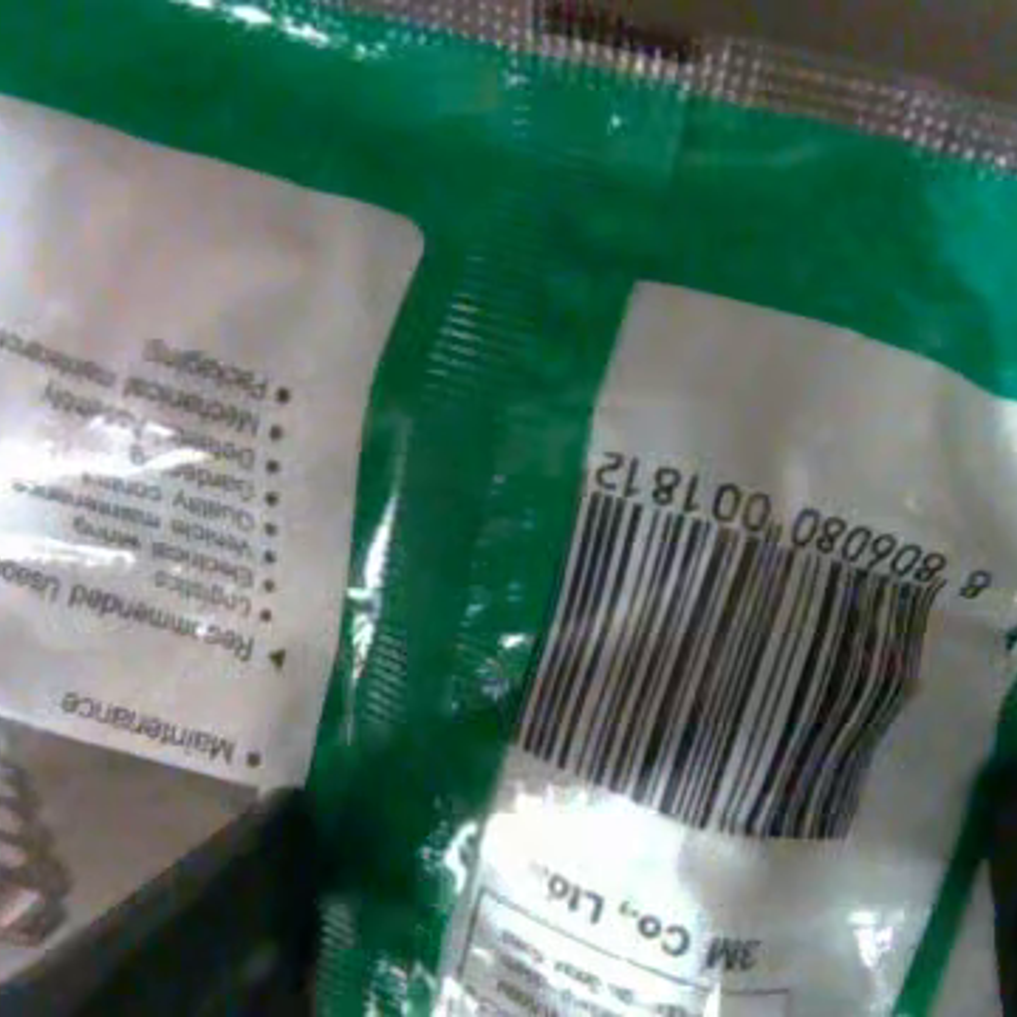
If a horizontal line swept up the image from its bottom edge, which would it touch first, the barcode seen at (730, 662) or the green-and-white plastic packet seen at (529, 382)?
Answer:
the barcode
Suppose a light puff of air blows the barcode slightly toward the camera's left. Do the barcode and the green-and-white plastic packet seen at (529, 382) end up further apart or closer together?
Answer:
closer together
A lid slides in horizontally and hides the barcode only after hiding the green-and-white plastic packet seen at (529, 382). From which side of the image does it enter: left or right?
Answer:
left
